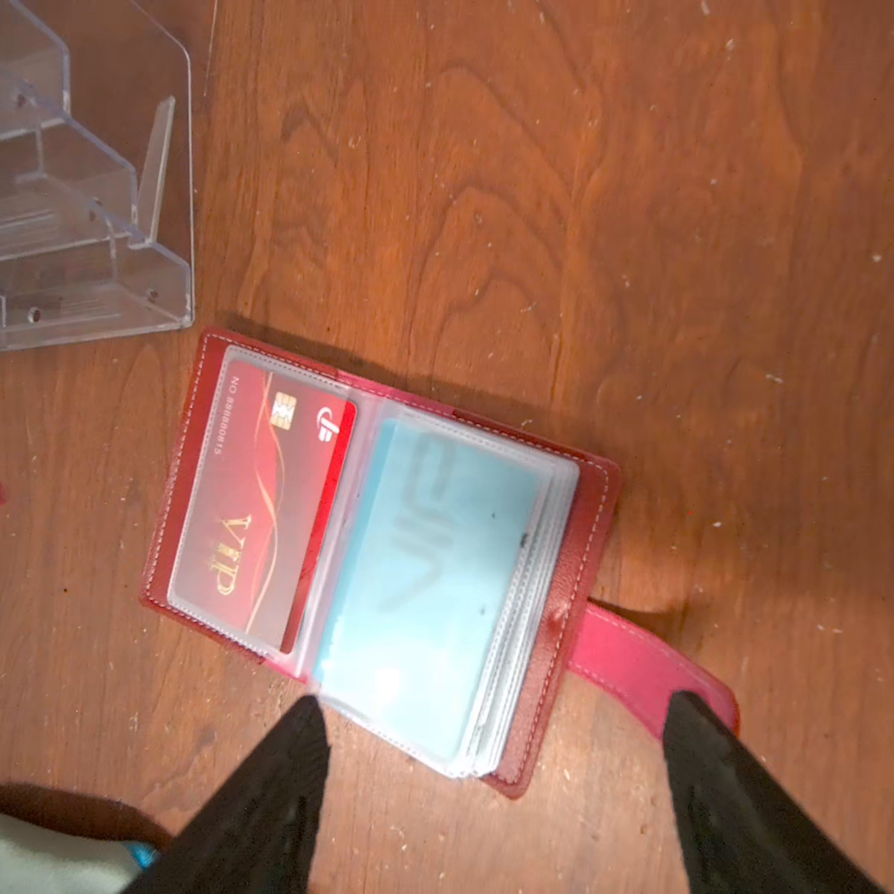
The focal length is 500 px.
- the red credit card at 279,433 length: 3.7 inches
